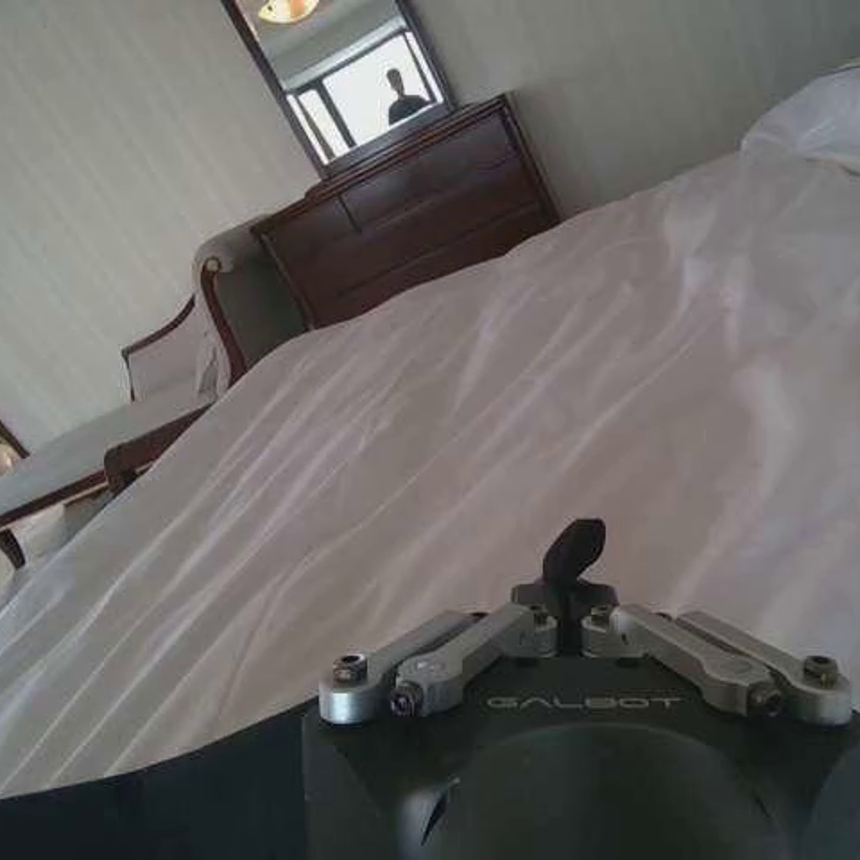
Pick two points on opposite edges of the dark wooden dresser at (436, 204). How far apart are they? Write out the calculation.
True span ≈ 113.8 cm
Edges: (287, 284), (529, 155)
Span in pixels = sqrt((529 - 287)^2 + (284 - 155)^2) = 274 px
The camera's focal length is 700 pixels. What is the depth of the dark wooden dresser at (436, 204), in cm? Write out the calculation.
Depth = focal length * true span / span in pixels = 700 * 113.8 / 274 = 290.7 cm
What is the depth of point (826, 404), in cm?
44.1
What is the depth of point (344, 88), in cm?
301.0
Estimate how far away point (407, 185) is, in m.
2.748
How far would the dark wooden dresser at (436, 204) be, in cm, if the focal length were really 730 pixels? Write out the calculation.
Depth = focal length * true span / span in pixels = 730 * 113.8 / 274 = 303.2 cm
